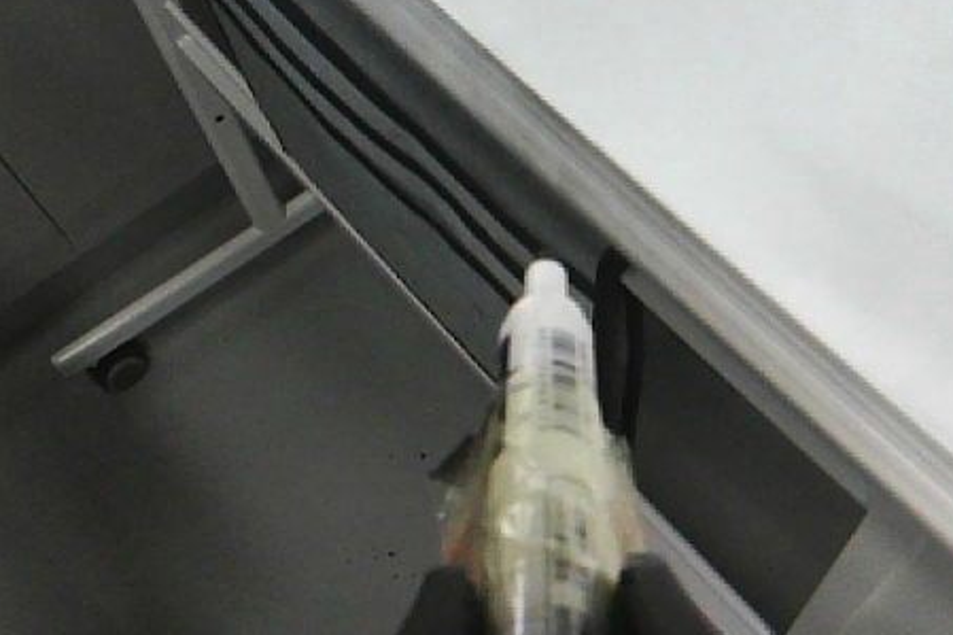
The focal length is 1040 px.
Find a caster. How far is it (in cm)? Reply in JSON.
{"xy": [124, 368], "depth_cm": 118.3}
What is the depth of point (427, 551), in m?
1.09
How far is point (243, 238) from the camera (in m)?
1.20
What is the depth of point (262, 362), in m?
1.20
